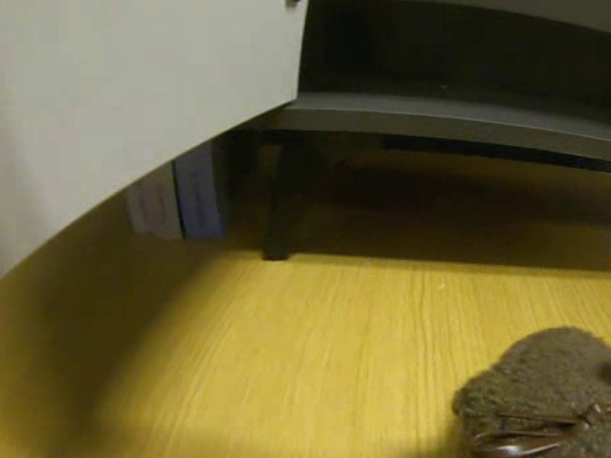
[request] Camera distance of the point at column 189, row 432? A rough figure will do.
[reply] 19 cm
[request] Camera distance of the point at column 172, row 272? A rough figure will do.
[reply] 33 cm
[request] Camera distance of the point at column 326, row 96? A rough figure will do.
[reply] 30 cm
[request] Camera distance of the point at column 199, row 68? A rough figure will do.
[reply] 15 cm
